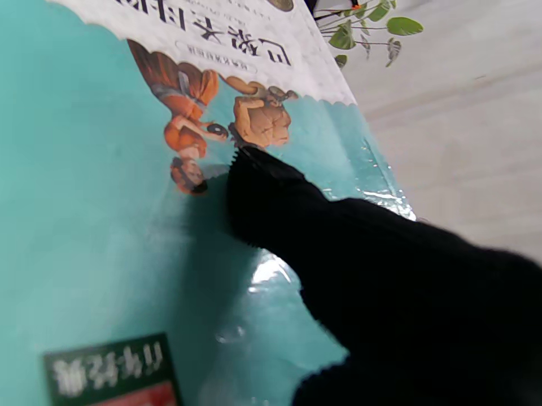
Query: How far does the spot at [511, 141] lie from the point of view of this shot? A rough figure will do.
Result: Roughly 61 cm.
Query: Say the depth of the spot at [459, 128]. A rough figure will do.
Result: Roughly 68 cm.
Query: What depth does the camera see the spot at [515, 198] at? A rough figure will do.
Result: Roughly 56 cm.
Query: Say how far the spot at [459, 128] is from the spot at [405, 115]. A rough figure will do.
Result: Roughly 11 cm.
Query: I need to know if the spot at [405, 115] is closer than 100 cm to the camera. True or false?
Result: True.
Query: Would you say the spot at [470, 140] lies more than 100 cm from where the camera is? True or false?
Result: False.
